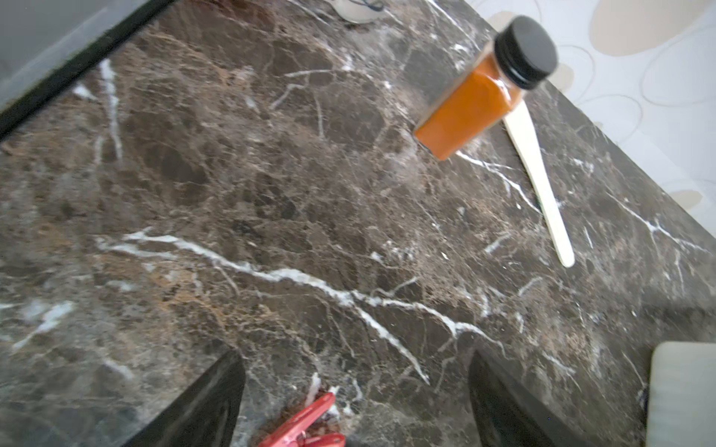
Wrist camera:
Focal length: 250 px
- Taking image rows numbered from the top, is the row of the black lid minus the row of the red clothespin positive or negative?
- negative
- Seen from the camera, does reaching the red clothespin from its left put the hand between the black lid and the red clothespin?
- no
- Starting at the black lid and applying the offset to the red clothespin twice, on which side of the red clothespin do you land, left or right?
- left
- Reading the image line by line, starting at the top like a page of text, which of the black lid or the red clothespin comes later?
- the red clothespin
